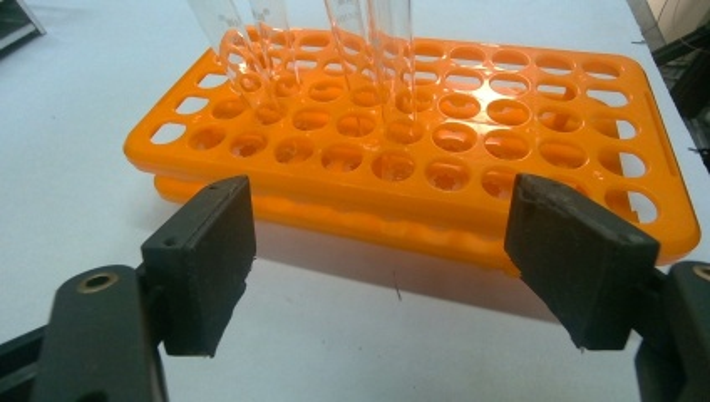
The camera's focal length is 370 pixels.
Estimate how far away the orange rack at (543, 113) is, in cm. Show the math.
True span ≈ 23.8 cm
Edge pixels: (138, 125), (679, 175)
Apparent span = √((679 − 138)² + (175 − 125)²) = 543 px
Distance = focal length × true span ÷ apparent span = 370 × 23.8 ÷ 543 = 16.2 cm
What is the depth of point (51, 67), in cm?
31.7
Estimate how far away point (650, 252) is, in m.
0.067
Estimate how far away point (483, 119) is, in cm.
16.7
